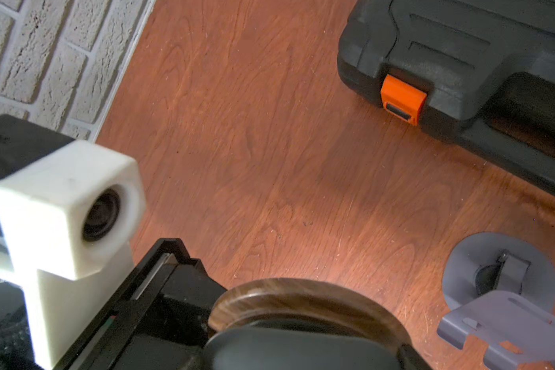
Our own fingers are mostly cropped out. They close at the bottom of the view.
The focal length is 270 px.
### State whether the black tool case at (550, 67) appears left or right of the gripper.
right

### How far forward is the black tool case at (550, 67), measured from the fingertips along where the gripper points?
12.7 centimetres

